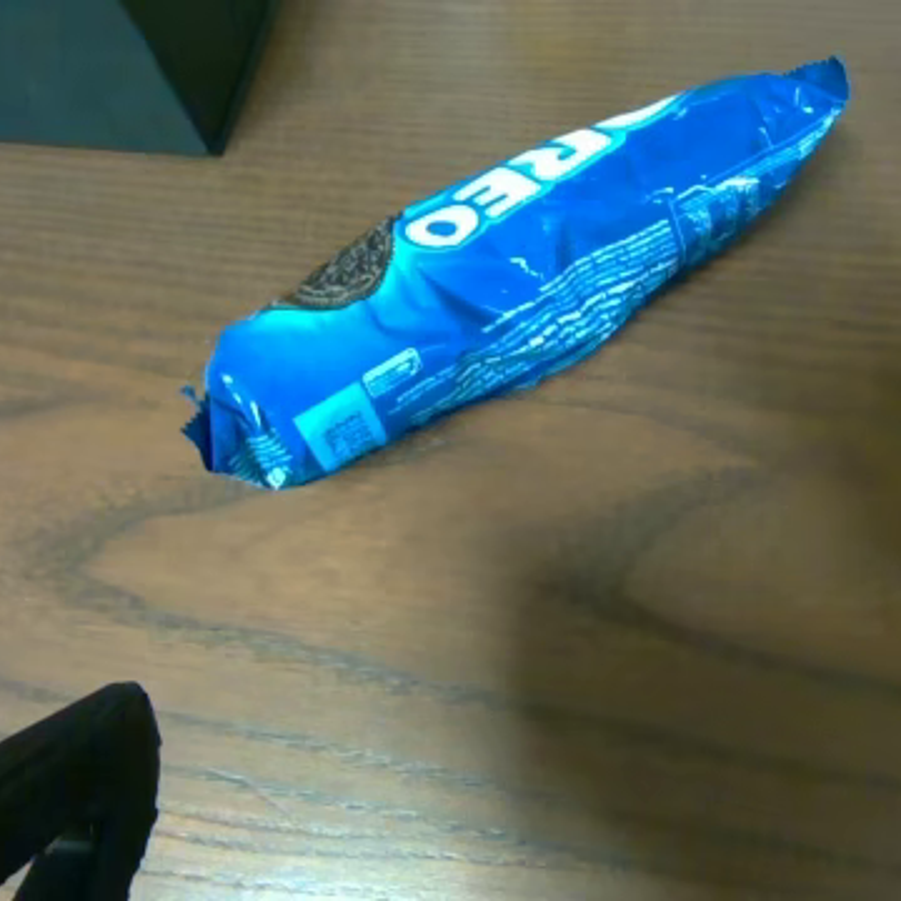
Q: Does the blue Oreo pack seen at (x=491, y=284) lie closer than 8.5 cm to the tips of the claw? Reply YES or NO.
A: NO.
